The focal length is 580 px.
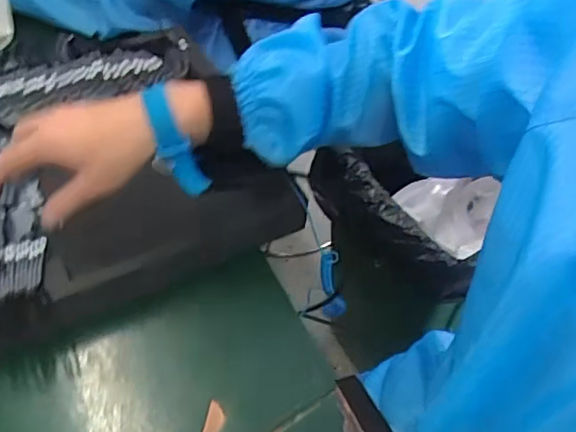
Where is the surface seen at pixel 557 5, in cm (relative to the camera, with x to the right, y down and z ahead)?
(14.6, -11.4, 32.1)

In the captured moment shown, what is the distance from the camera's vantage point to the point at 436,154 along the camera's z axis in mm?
438

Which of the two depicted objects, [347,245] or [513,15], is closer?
[513,15]

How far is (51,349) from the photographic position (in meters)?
0.450

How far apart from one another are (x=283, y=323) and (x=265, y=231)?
0.087 metres

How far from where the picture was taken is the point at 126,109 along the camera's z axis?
0.417 meters

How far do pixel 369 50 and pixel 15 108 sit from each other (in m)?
0.347

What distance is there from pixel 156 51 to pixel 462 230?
1.937 ft

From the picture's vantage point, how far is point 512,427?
1.111 ft

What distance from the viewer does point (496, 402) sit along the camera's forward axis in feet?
1.151

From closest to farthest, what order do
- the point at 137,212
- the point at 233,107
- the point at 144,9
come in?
the point at 233,107 < the point at 137,212 < the point at 144,9

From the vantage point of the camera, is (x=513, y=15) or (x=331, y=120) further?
(x=331, y=120)

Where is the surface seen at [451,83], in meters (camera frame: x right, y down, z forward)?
(0.108, -0.087, 0.388)

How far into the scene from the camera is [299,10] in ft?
2.932

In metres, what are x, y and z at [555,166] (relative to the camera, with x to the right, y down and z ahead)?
(0.136, -0.025, 0.299)

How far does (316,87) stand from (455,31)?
0.102 metres

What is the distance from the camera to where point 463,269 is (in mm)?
684

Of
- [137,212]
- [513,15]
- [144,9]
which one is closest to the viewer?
[513,15]

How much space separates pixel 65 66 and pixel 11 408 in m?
0.338

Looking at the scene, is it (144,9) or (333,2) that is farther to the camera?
(333,2)

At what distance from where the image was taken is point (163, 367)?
44.9 centimetres

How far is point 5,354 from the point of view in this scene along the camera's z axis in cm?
43.3

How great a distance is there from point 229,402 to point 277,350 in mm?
59
